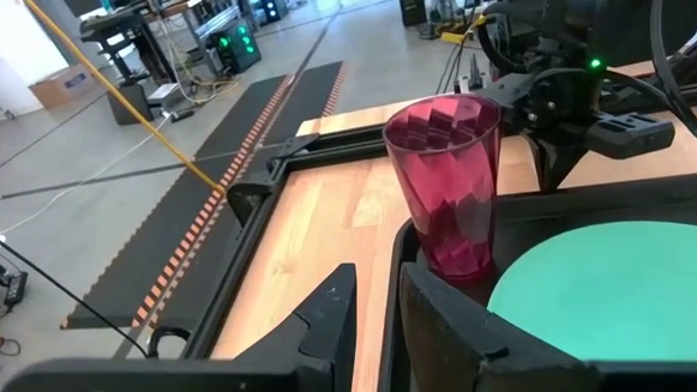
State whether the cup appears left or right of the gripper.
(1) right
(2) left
(1) right

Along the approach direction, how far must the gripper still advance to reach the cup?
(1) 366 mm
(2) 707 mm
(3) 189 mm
(3) 189 mm

